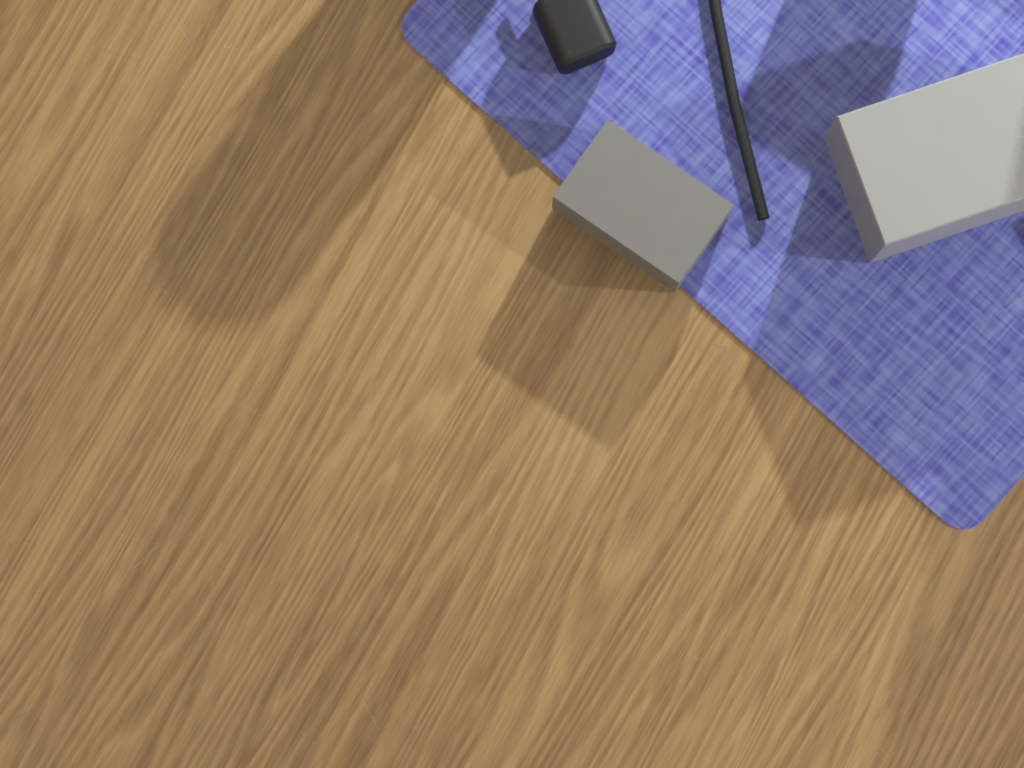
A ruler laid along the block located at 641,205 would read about 0.08 meters.
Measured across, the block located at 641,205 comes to 0.05 meters.
